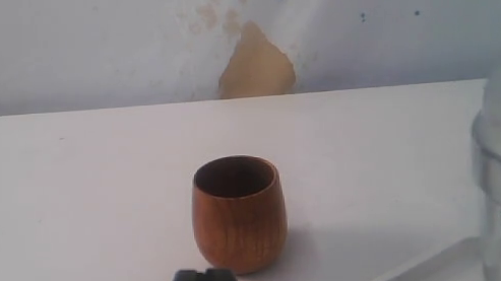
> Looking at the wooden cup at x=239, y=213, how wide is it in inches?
2.8 inches
